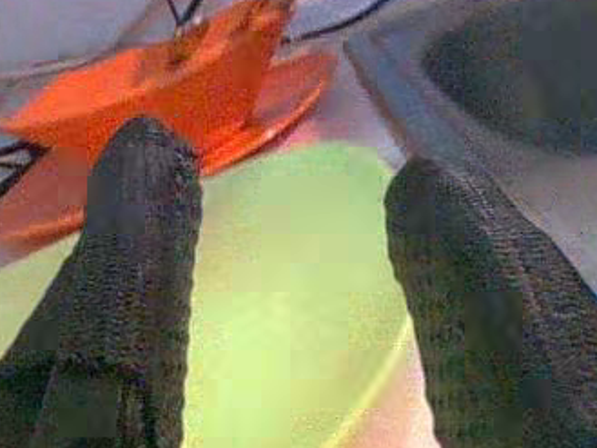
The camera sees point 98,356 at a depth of 0.06m.
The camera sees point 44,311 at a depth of 0.07m.
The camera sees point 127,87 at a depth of 0.50m.
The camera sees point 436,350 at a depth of 0.09m.
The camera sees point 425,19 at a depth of 0.54m.
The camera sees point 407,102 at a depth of 0.39m.
